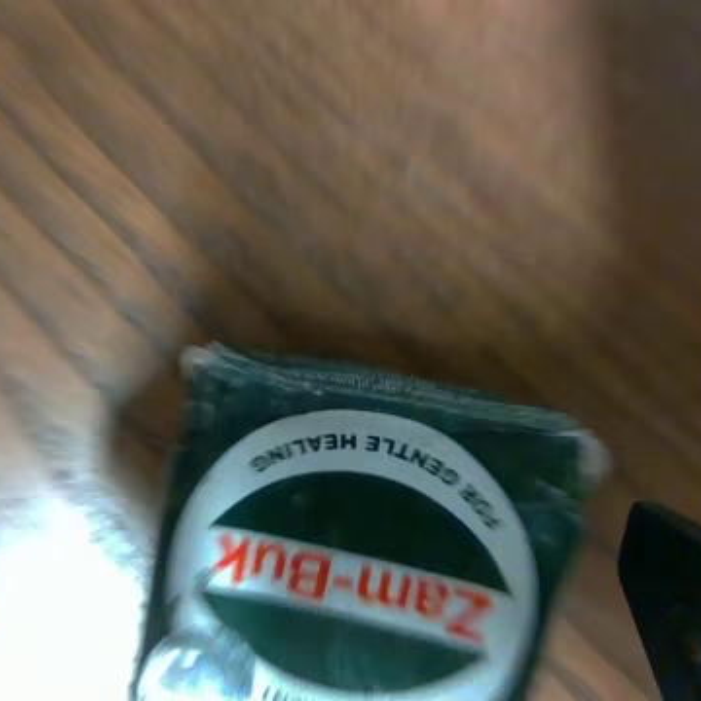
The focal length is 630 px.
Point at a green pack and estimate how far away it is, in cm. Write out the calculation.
Position in the image: (378, 493)
Edges: (165, 519), (562, 575)
Span in pixels = √((562 − 165)² + (575 − 519)²) = 401 px
True span ≈ 6.2 cm
Distance from the camera = focal length × true span ÷ span in pixels = 630 × 6.2 ÷ 401 = 9.7 cm
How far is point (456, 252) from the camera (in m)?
0.117
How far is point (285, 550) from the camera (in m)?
0.098
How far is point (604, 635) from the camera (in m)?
0.118
